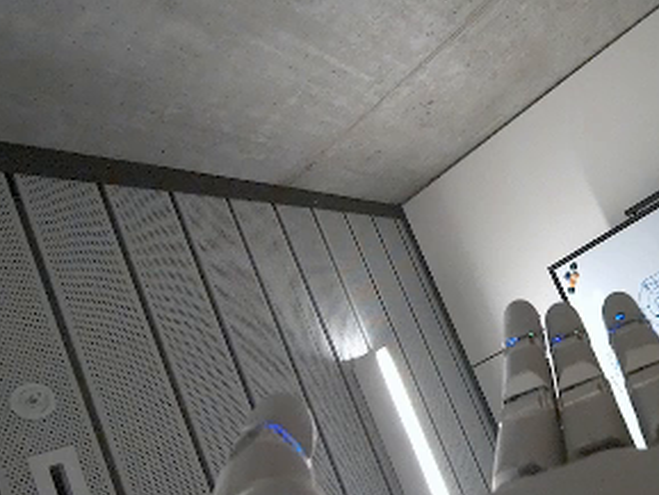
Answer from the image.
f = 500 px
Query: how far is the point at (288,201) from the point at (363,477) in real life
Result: Looks like 1.04 meters.
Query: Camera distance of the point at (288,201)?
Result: That's 2.18 meters.
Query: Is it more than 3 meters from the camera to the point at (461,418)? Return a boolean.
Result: False
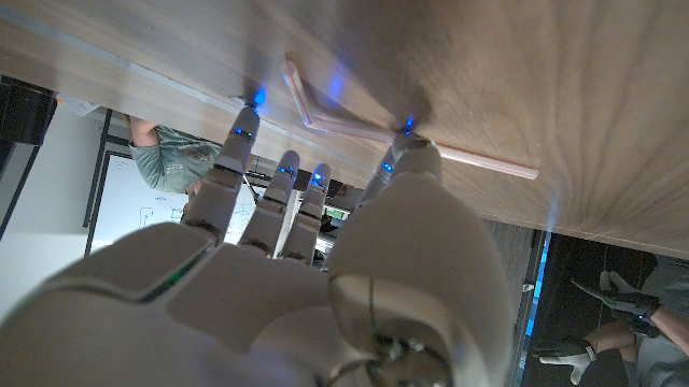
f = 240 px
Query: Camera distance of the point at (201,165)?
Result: That's 1.38 meters.
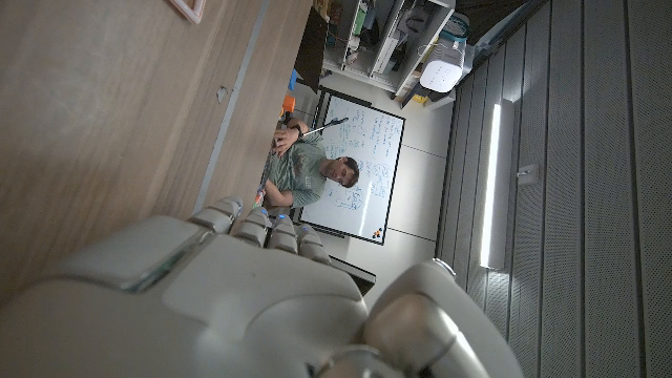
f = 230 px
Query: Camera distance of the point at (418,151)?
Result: That's 2.62 meters.
